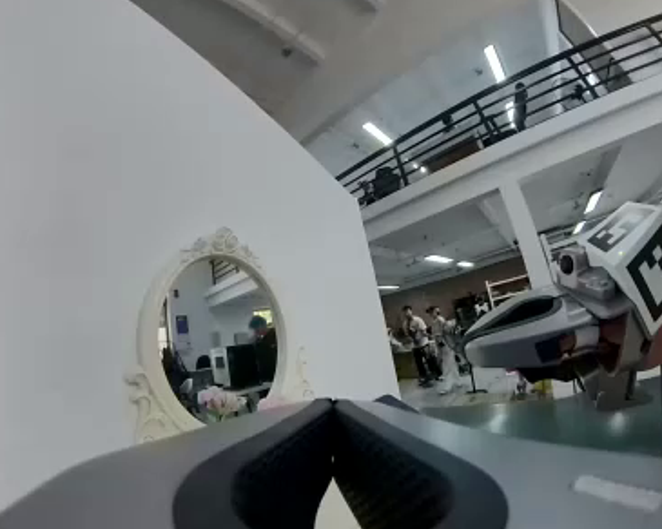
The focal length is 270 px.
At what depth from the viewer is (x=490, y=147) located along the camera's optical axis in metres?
2.847

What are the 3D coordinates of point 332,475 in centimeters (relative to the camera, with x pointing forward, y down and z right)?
(9.8, 8.9, 0.1)

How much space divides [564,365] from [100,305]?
92.9cm

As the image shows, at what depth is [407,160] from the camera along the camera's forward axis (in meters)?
3.735

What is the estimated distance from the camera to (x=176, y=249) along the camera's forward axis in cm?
82.0

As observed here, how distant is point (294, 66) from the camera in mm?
4446

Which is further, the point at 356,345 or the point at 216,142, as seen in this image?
the point at 356,345

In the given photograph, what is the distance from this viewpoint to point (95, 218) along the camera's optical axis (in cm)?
64.7

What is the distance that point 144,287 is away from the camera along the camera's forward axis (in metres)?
0.711

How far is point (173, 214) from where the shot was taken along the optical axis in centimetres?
84.1

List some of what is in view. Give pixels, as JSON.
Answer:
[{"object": "oval mirror", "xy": [216, 339]}]

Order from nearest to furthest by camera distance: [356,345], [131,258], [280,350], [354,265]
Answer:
[131,258] < [280,350] < [356,345] < [354,265]

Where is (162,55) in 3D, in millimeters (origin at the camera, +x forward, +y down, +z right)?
(949, -952, -756)

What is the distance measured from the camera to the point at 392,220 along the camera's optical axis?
3.776 metres

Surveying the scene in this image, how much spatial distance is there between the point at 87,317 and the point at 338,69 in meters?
5.214

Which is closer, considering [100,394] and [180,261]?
[100,394]

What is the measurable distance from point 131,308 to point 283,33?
5.140 meters

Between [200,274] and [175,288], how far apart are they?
115 mm
